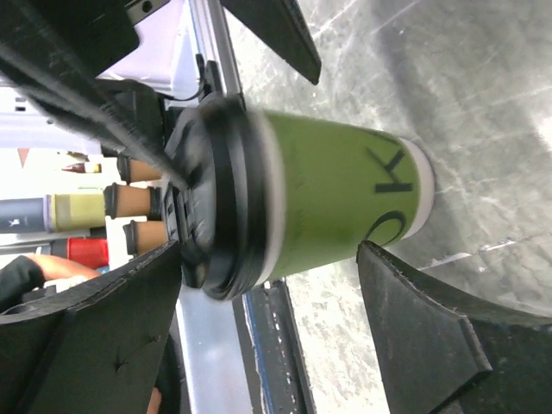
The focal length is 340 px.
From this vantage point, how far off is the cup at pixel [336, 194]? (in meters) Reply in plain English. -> Relative to the camera, the cup at pixel [336, 194] sits at a depth of 0.136 meters.
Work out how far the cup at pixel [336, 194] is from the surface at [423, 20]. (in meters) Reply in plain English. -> The segment joining the cup at pixel [336, 194] and the surface at [423, 20] has a length of 0.114 meters.
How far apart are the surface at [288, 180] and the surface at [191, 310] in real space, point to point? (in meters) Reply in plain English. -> The actual distance between the surface at [288, 180] and the surface at [191, 310] is close to 0.632 meters.
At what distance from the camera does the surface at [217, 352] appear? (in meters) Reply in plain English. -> From the viewpoint of this photo, the surface at [217, 352] is 0.532 meters away.
